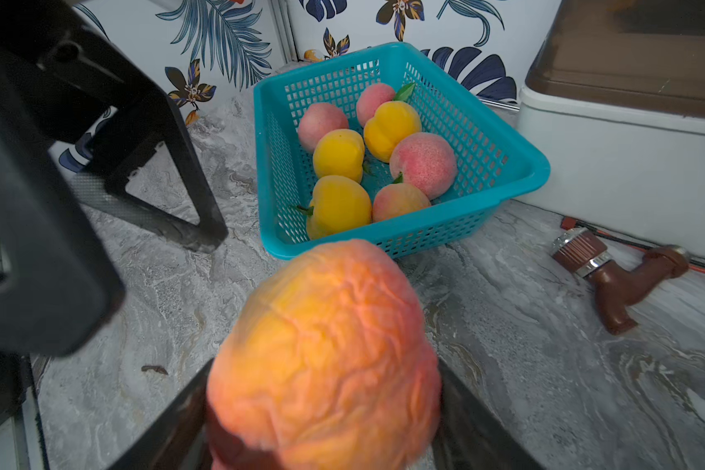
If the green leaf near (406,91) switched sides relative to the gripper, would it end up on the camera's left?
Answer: Yes.
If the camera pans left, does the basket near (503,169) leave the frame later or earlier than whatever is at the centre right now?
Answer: Earlier.
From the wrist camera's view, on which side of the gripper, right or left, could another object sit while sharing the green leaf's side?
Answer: Right.
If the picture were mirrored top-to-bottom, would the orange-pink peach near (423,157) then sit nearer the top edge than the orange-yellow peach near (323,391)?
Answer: No.
